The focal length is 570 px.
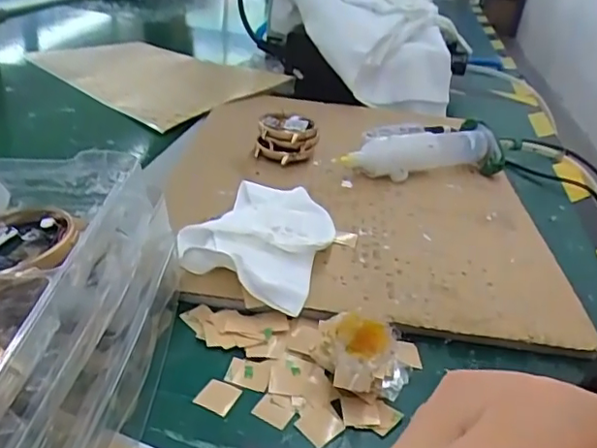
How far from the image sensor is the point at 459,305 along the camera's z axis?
0.981 feet

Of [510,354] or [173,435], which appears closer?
[173,435]

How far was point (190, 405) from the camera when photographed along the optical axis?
235mm

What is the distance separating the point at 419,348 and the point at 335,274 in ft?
0.195

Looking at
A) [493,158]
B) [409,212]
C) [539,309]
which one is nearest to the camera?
[539,309]

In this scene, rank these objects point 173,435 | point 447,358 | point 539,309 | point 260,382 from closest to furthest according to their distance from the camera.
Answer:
point 173,435 → point 260,382 → point 447,358 → point 539,309

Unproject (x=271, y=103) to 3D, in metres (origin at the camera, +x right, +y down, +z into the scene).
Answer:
(-0.026, -0.119, 0.563)

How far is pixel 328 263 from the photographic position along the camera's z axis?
319 millimetres

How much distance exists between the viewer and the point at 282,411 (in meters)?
0.238

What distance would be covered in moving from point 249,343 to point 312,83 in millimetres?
413

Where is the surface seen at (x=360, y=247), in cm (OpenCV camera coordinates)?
(3.6, 1.4, 33.9)

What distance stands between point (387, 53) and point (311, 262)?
1.087 feet

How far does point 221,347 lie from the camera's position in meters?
0.265

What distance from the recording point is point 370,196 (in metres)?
0.401

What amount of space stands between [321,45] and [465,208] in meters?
0.277

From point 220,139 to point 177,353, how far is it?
0.241 meters

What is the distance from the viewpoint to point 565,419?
0.119 m

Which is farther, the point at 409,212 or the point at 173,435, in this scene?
the point at 409,212

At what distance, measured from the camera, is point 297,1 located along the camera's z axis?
0.642 metres

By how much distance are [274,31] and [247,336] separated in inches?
20.76

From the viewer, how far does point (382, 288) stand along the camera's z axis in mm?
307

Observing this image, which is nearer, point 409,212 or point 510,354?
point 510,354

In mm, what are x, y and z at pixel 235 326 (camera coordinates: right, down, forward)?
(-30, 49, 276)
